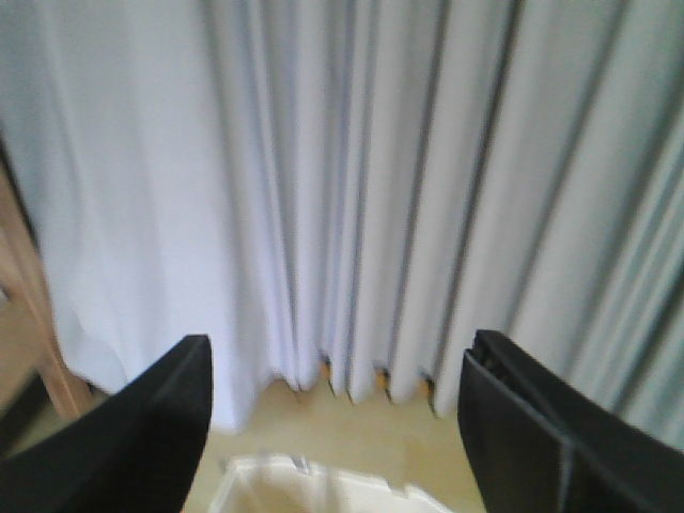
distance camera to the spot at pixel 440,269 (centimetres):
113.6
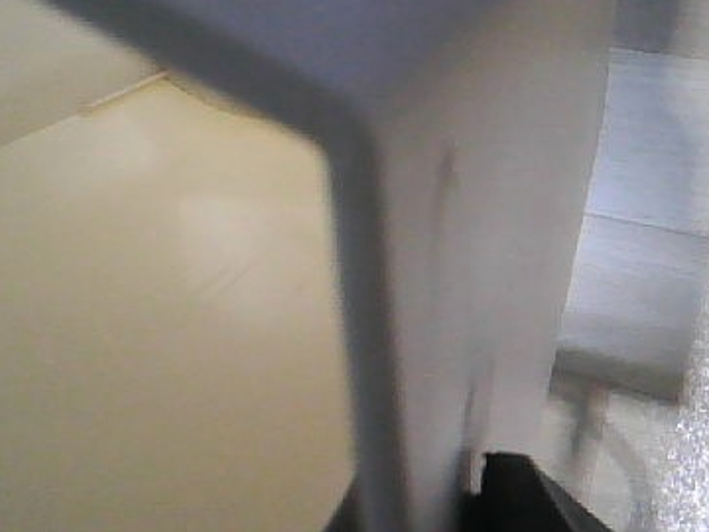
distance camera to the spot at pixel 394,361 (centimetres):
6.7
